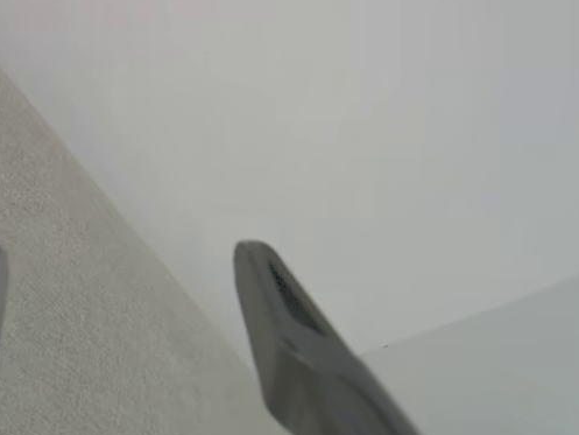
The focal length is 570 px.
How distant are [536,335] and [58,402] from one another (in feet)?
2.62

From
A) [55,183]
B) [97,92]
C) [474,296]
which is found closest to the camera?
[55,183]

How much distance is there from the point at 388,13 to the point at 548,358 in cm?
57.3

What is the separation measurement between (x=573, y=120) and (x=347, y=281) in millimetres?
310

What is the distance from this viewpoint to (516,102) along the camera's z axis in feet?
2.21

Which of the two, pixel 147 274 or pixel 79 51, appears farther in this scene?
pixel 79 51

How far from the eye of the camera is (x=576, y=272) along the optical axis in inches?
33.70

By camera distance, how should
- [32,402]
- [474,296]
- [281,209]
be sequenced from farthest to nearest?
[474,296] → [281,209] → [32,402]

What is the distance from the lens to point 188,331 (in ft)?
1.45

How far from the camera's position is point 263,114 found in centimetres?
61.8

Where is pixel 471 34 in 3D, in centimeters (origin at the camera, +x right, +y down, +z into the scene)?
(17.2, -18.0, 61.3)

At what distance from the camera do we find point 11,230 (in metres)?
0.28

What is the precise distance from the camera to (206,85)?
581 millimetres

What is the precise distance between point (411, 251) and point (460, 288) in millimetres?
103

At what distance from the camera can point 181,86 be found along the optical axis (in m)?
0.57

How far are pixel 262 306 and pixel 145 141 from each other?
21.49 inches

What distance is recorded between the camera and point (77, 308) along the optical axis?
0.31 meters

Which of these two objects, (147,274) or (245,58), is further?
(245,58)

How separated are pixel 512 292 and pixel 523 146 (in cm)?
23.6

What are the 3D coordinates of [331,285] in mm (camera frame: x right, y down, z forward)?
(50, 88, 808)

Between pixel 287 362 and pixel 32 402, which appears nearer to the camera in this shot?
pixel 287 362

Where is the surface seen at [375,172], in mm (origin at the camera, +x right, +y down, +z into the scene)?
(93, -53, 697)

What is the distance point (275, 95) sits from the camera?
60.7 cm
